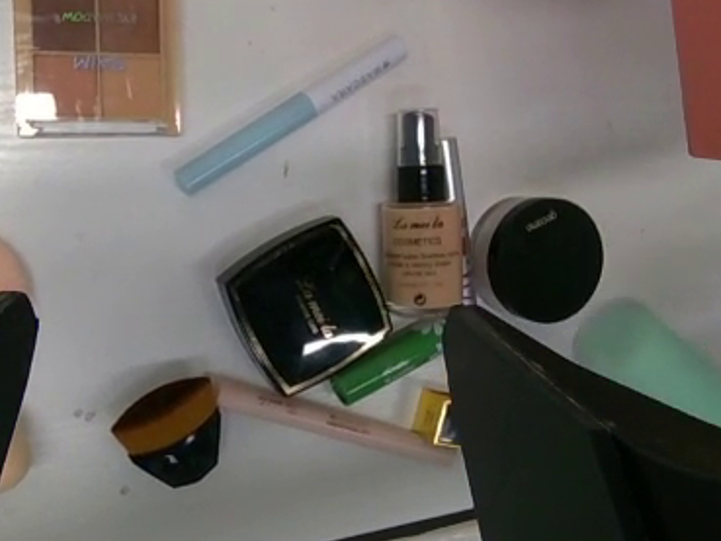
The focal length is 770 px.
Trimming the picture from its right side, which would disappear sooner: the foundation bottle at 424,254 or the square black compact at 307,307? the foundation bottle
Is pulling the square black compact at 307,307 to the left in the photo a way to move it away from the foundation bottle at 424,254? yes
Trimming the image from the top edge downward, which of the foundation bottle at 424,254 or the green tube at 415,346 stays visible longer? the green tube
